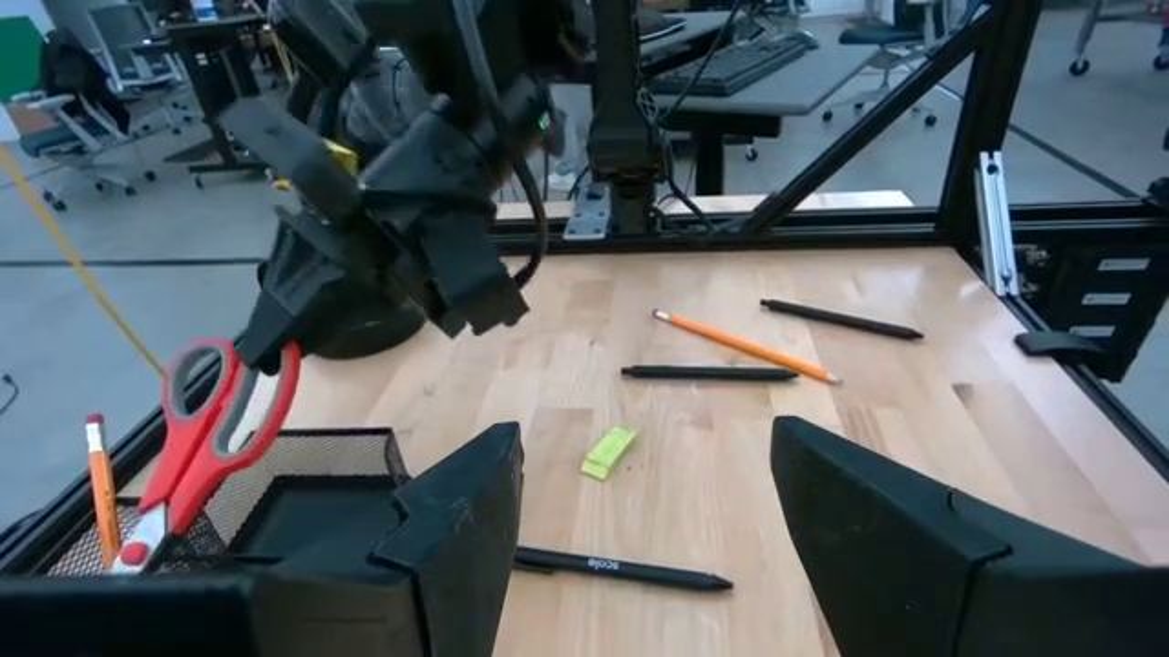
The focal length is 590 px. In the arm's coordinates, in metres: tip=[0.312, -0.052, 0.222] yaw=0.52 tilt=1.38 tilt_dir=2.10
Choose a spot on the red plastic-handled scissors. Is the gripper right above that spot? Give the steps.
Red plastic-handled scissors: pixel (203, 424)
Going straight down, the gripper lands: below the image
Offset right in the image ≈ -0.210 m
Offset up in the image ≈ 0.143 m
Image right, in the arm's axes = (cos(yaw), sin(yaw)) = (cos(0.52), sin(0.52)) = (0.868, 0.497)
Image up, in the arm's axes = (-sin(yaw), cos(yaw)) = (-0.497, 0.868)
Move = offset right × image right + offset up × image up = -0.210 × (0.868, 0.497) + 0.143 × (-0.497, 0.868) = (-0.253, 0.020) m
Goal = tip + move = (0.312, -0.052) + (-0.253, 0.020) = (0.059, -0.032) m
Distance to move = √((-0.253)² + 0.020²) = 0.254 m
Lined up (within 0.02 m)? 0.254 ≥ 0.02, so no
